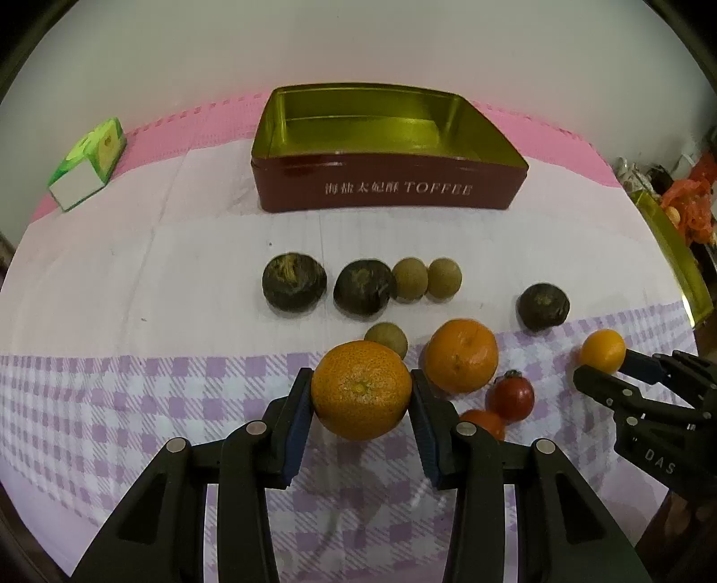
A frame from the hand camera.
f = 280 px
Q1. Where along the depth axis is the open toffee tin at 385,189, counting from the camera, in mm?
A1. Around 200 millimetres

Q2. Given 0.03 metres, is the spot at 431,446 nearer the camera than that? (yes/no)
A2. No

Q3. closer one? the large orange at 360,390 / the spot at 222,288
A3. The large orange at 360,390

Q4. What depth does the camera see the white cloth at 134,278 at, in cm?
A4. Around 17.2 centimetres

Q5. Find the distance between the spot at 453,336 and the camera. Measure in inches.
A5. Around 5.5 inches

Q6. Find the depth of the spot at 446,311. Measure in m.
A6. Around 0.180 metres

